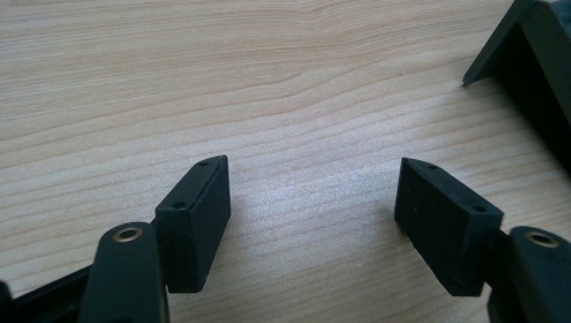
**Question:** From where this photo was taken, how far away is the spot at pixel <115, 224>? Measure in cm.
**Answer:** roughly 10.5 cm

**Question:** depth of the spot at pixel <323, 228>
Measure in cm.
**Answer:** roughly 10.5 cm

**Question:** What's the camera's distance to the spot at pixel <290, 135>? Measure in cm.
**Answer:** roughly 12.5 cm

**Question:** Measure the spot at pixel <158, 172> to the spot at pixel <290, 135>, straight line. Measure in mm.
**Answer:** roughly 56 mm

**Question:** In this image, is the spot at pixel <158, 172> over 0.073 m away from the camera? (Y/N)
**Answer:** Y

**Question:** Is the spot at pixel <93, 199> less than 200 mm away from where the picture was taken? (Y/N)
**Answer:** Y

